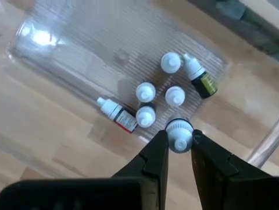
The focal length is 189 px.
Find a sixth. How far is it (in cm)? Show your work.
Location: (178, 129)
Opposite edges: (176, 118), (184, 153)
Apparent size = sqrt((184 - 176)^2 + (153 - 118)^2) = 36 px
True size ≈ 2.0 cm
Distance from the camera = focal length * true size / apparent size = 189 * 2.0 / 36 = 10.5 cm
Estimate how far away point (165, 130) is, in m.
0.107
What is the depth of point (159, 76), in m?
0.201
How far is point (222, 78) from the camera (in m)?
0.202
